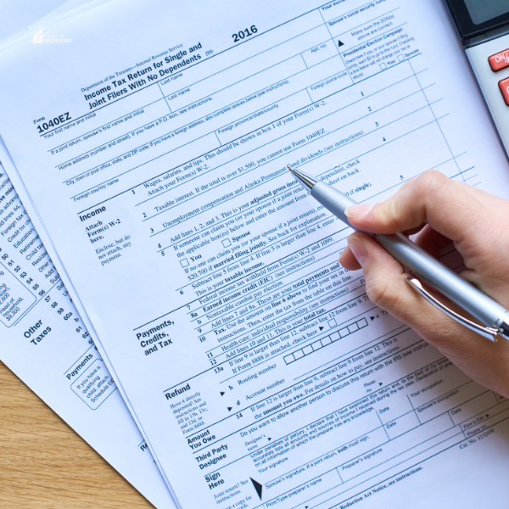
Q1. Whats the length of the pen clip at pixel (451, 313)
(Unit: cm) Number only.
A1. 4.1

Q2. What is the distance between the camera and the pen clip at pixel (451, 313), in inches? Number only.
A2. 9.9

